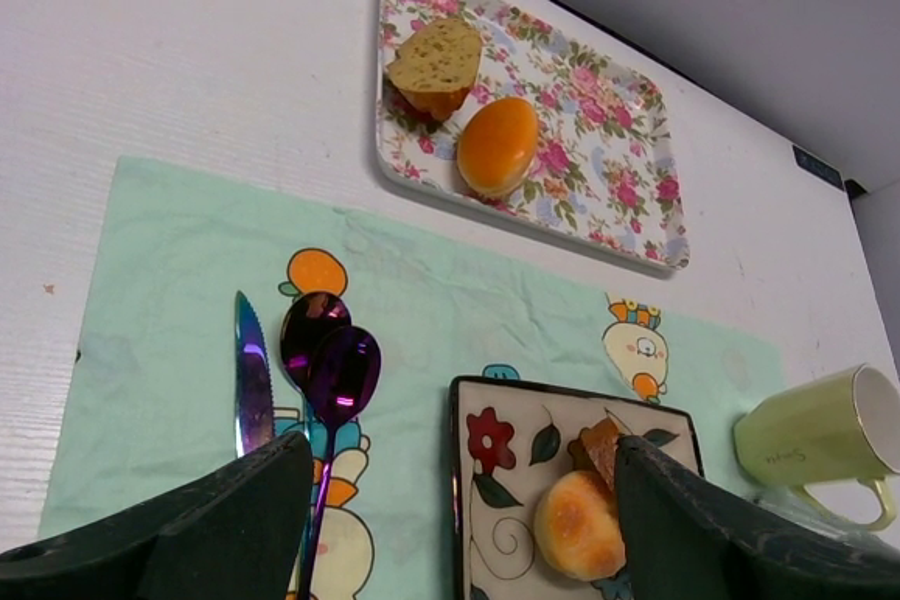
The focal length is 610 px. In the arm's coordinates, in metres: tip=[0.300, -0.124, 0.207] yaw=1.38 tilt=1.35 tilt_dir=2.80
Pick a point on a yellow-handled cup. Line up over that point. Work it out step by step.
Yellow-handled cup: at (838, 428)
Spot straight below the gripper: (258, 546)
Gap right in the picture ≈ 0.357 m
Gap up in the picture ≈ 0.096 m
Picture right, in the arm's axes = (cos(yaw), sin(yaw)) = (cos(1.38), sin(1.38)) = (0.190, 0.982)
Picture up, in the arm's axes = (-sin(yaw), cos(yaw)) = (-0.982, 0.190)
Move = gap right × picture right + gap up × picture up = 0.357 × (0.190, 0.982) + 0.096 × (-0.982, 0.190) = (-0.026, 0.369) m
Goal = tip + move = (0.300, -0.124) + (-0.026, 0.369) = (0.274, 0.245) m
Distance to move = √((-0.026)² + 0.369²) = 0.370 m
Lined up already (within 0.02 m)? 0.370 ≥ 0.02, so no
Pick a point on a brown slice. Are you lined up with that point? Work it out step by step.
Brown slice: at (434, 70)
Spot straight below the gripper: (258, 546)
Gap right in the picture ≈ 0.058 m
Gap up in the picture ≈ 0.314 m
Picture right, in the arm's axes = (cos(yaw), sin(yaw)) = (cos(1.38), sin(1.38)) = (0.190, 0.982)
Picture up, in the arm's axes = (-sin(yaw), cos(yaw)) = (-0.982, 0.190)
Move = gap right × picture right + gap up × picture up = 0.058 × (0.190, 0.982) + 0.314 × (-0.982, 0.190) = (-0.297, 0.117) m
Goal = tip + move = (0.300, -0.124) + (-0.297, 0.117) = (0.003, -0.007) m
Distance to move = √((-0.297)² + 0.117²) = 0.319 m
Lined up (within 0.02 m)? 0.319 ≥ 0.02, so no
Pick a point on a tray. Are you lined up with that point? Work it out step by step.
Tray: at (603, 187)
Spot straight below the gripper: (258, 546)
Gap right in the picture ≈ 0.238 m
Gap up in the picture ≈ 0.318 m
Picture right, in the arm's axes = (cos(yaw), sin(yaw)) = (cos(1.38), sin(1.38)) = (0.190, 0.982)
Picture up, in the arm's axes = (-sin(yaw), cos(yaw)) = (-0.982, 0.190)
Move = gap right × picture right + gap up × picture up = 0.238 × (0.190, 0.982) + 0.318 × (-0.982, 0.190) = (-0.267, 0.294) m
Goal = tip + move = (0.300, -0.124) + (-0.267, 0.294) = (0.033, 0.170) m
Distance to move = √((-0.267)² + 0.294²) = 0.397 m
Lined up (within 0.02 m)? 0.397 ≥ 0.02, so no
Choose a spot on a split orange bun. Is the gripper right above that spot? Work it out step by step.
Split orange bun: at (496, 151)
Spot straight below the gripper: (258, 546)
Gap right in the picture ≈ 0.104 m
Gap up in the picture ≈ 0.260 m
Picture right, in the arm's axes = (cos(yaw), sin(yaw)) = (cos(1.38), sin(1.38)) = (0.190, 0.982)
Picture up, in the arm's axes = (-sin(yaw), cos(yaw)) = (-0.982, 0.190)
Move = gap right × picture right + gap up × picture up = 0.104 × (0.190, 0.982) + 0.260 × (-0.982, 0.190) = (-0.236, 0.152) m
Goal = tip + move = (0.300, -0.124) + (-0.236, 0.152) = (0.064, 0.028) m
Distance to move = √((-0.236)² + 0.152²) = 0.281 m
Lined up (within 0.02 m)? 0.281 ≥ 0.02, so no
